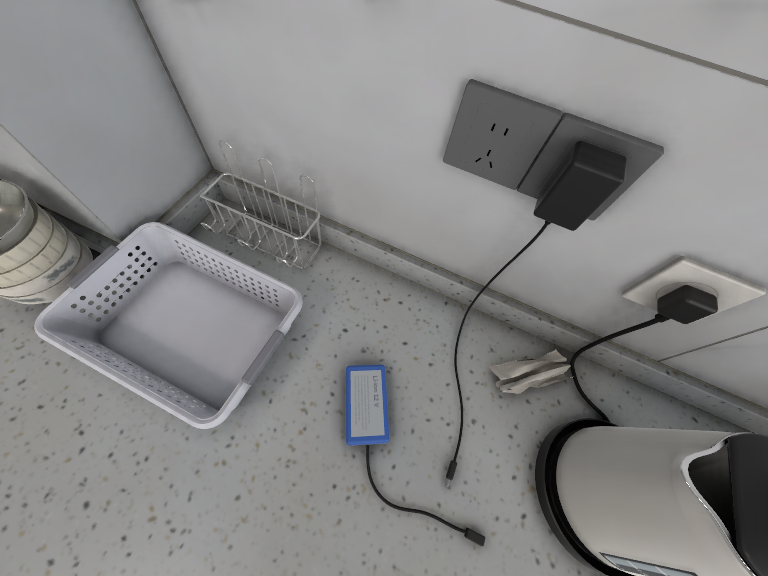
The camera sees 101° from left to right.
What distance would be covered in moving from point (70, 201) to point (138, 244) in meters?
0.088

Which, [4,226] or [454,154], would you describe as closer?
[454,154]

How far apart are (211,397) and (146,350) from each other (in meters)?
0.123

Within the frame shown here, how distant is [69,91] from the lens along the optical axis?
34.3 cm

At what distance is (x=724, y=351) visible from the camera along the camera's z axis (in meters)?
0.408

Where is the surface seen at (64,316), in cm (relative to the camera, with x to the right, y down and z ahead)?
(-42.0, 3.8, 41.9)

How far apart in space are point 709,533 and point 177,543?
0.516m

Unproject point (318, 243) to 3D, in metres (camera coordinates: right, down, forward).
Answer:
(-0.119, -0.081, 0.581)

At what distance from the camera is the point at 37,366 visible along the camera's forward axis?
1.442 feet

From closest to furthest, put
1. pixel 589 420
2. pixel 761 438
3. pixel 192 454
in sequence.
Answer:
pixel 761 438
pixel 192 454
pixel 589 420

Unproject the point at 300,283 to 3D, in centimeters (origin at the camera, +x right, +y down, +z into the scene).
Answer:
(-14.1, -0.8, 53.9)

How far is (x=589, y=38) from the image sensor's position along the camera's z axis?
228mm

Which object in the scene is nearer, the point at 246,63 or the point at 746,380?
the point at 246,63

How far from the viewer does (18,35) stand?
0.293 m

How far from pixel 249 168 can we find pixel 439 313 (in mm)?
397

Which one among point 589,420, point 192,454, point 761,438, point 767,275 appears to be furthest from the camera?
point 589,420

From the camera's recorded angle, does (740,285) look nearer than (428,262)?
Yes

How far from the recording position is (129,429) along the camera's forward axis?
16.35 inches

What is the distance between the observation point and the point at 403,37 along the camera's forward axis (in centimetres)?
27.7

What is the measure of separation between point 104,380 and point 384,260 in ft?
1.434

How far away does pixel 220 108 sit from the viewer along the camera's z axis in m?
0.443

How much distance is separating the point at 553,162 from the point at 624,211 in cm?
9.2

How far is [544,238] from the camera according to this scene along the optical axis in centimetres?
38.6
